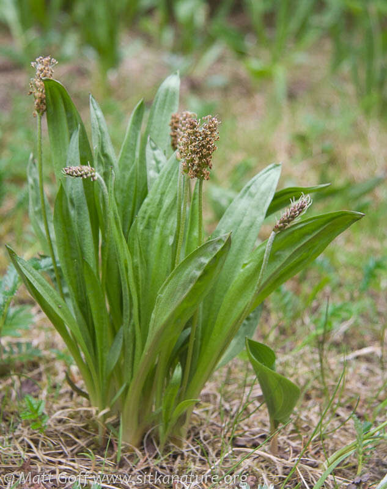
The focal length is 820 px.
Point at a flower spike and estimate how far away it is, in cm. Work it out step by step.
Pixel: (38, 82)
Edges: (35, 115), (45, 56)
Size in the image = √((45 - 35)² + (115 - 56)²) = 60 px
Actual size ≈ 3.8 cm
Distance = focal length · actual size / size in the image = 820 · 3.8 / 60 = 51.9 cm
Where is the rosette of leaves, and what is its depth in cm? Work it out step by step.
Pixel: (140, 269)
Edges: (91, 98), (183, 434)
Size in the image = √((183 - 91)² + (434 - 98)²) = 348 px
Actual size ≈ 23.3 cm
Distance = focal length · actual size / size in the image = 820 · 23.3 / 348 = 54.9 cm
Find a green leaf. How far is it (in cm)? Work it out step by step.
Pixel: (275, 275)
Edges: (187, 394), (339, 211)
Size in the image = √((339 - 187)² + (394 - 211)²) = 238 px
Actual size ≈ 15.5 cm
Distance = focal length · actual size / size in the image = 820 · 15.5 / 238 = 53.4 cm
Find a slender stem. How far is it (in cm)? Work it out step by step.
Pixel: (44, 205)
Edges: (38, 113), (62, 297)
Size in the image = √((62 - 38)² + (297 - 113)²) = 186 px
Actual size ≈ 12.3 cm
Distance = focal length · actual size / size in the image = 820 · 12.3 / 186 = 54.2 cm
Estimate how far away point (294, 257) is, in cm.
53.2
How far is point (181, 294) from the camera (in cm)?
49.0
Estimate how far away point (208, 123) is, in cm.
47.2
